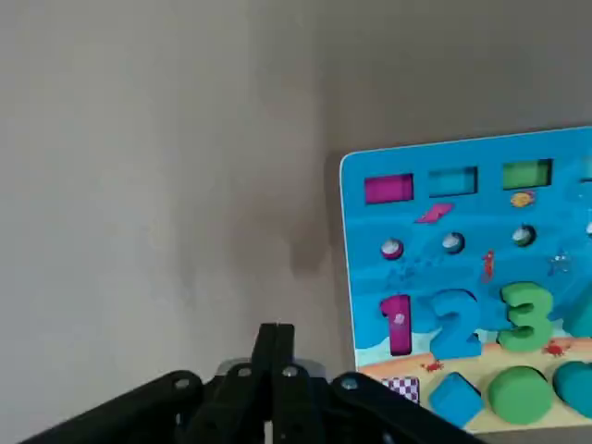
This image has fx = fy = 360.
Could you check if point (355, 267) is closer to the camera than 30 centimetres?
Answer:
yes
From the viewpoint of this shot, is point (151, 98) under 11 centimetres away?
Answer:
no
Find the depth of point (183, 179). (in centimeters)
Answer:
19.1 centimetres
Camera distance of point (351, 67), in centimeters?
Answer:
17.7 centimetres
